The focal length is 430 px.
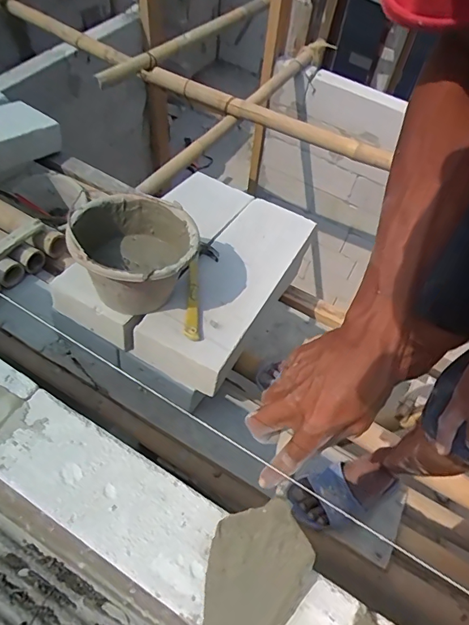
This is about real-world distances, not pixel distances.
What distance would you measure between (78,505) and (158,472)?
8.5 cm

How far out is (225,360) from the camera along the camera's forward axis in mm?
842

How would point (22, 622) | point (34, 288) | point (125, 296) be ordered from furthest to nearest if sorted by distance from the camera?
point (22, 622) > point (34, 288) > point (125, 296)

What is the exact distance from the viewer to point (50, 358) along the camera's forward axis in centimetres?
101.8

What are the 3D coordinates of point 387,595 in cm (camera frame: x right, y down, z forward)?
(28.8, 53.3, 80.8)

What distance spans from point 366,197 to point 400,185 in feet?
6.623

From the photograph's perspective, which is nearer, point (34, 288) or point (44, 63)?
point (34, 288)

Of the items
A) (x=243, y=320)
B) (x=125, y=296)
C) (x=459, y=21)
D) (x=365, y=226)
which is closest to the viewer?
(x=459, y=21)

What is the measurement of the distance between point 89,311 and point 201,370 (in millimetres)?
262

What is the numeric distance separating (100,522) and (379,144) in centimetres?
199.7

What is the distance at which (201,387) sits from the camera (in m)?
0.837

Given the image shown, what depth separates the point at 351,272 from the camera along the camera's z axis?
2672mm

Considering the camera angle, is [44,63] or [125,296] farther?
[44,63]

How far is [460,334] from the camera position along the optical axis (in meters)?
0.611

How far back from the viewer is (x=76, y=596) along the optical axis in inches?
67.20

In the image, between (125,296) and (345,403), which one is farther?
(125,296)

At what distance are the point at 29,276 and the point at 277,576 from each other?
100.6cm

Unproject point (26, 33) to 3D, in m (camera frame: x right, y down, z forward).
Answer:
(-0.959, -1.292, 1.983)

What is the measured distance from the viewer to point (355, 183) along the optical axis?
2.213 meters

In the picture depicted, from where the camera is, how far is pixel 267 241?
109.7 centimetres

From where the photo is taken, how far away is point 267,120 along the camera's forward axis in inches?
66.90

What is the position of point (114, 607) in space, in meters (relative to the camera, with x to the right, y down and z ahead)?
(-0.480, 1.177, 1.712)

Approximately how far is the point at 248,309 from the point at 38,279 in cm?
59.6
